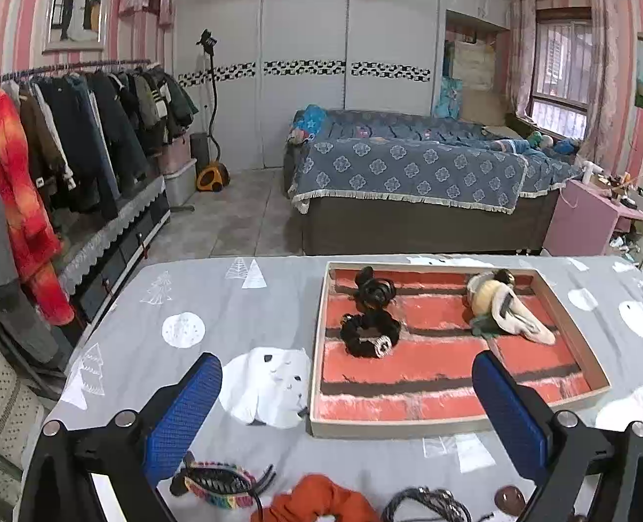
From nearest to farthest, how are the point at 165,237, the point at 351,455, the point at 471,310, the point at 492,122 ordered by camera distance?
the point at 351,455 < the point at 471,310 < the point at 165,237 < the point at 492,122

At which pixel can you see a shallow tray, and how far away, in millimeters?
[520, 360], 290 millimeters

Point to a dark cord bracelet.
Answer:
(425,519)

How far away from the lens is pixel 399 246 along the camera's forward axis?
5.668ft

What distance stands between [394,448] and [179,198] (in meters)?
2.805

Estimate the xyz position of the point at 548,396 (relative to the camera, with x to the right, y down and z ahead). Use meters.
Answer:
(0.247, 0.149, 0.242)

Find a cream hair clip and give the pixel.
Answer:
(509,309)

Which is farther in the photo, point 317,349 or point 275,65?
point 275,65

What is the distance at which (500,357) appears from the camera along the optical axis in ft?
0.981

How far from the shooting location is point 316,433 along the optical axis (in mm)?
234

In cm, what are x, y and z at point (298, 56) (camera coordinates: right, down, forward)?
(-28.5, -218.3, 272.8)

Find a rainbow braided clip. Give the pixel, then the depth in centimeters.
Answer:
(219,482), 18.5 centimeters

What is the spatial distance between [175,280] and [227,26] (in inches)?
131.99

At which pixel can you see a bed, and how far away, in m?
[420,178], 1.480 m

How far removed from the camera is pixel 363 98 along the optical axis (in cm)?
302.2

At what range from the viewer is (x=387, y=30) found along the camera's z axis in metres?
2.568

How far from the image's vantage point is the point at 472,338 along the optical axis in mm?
329

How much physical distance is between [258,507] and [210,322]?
0.232m

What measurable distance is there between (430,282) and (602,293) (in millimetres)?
341

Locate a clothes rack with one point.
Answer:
(49, 143)

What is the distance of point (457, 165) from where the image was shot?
145.2cm

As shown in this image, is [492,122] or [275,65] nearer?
[275,65]

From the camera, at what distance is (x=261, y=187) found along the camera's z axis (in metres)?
2.934
